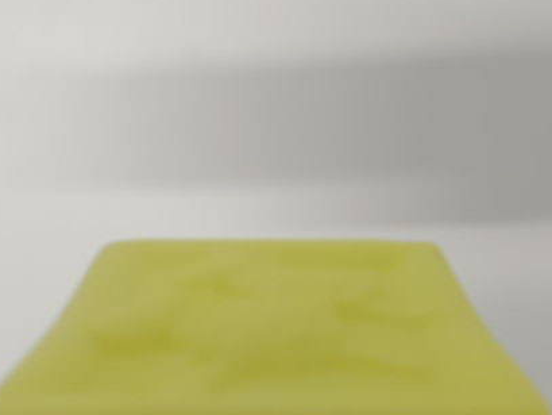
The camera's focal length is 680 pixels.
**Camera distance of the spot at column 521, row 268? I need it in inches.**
10.7 inches

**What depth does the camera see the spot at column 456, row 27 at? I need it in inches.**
9.8 inches

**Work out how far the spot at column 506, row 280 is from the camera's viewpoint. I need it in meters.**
0.272 meters

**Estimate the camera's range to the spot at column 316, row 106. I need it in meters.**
0.255 meters

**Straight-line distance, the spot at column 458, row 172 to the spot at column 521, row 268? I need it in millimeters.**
47 millimeters

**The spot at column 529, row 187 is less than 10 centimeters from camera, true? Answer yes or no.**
no

